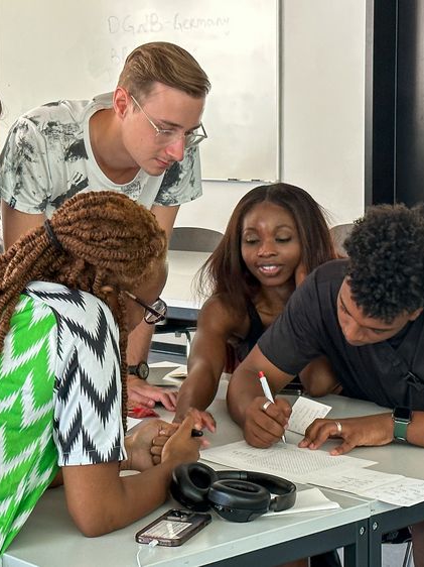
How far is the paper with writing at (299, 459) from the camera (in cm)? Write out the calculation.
Edge pixels: (201, 452), (374, 464)
True span across the view ≈ 36.1 cm
Span in the image = √((374 − 201)² + (464 − 452)²) = 173 px
Focal length ≈ 1020 px
Depth = focal length × true span ÷ span in the image = 1020 × 36.1 ÷ 173 = 212.8 cm
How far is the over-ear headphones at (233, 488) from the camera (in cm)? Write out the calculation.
Edge pixels: (170, 483), (294, 504)
True span across the view ≈ 21.8 cm
Span in the image = √((294 − 170)² + (504 − 483)²) = 126 px
Depth = focal length × true span ÷ span in the image = 1020 × 21.8 ÷ 126 = 176.5 cm
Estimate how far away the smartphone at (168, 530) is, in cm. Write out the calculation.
Edge pixels: (135, 540), (211, 516)
True span across the view ≈ 13.2 cm
Span in the image = √((211 − 135)² + (540 − 516)²) = 80 px
Depth = focal length × true span ÷ span in the image = 1020 × 13.2 ÷ 80 = 168.3 cm
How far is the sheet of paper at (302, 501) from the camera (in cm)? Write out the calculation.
Edge pixels: (263, 515), (340, 506)
True span across the view ≈ 13.6 cm
Span in the image = √((340 − 263)² + (515 − 506)²) = 78 px
Depth = focal length × true span ÷ span in the image = 1020 × 13.6 ÷ 78 = 177.8 cm
